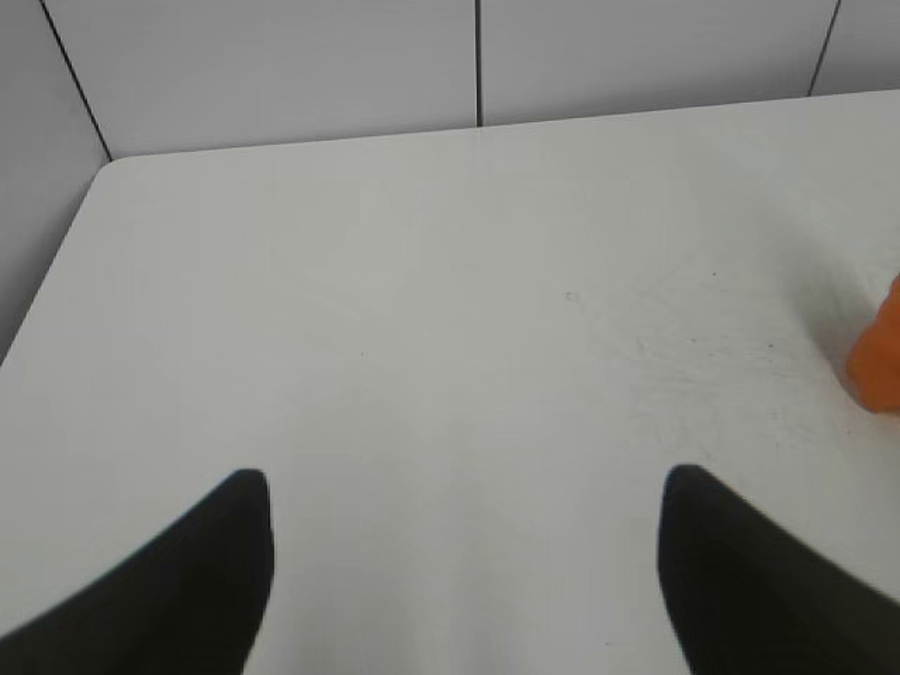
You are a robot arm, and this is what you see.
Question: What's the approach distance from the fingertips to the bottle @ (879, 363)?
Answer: 10.6 in

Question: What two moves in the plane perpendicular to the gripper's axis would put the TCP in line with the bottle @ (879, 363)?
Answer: Right by 9.5 in / down by 3.7 in

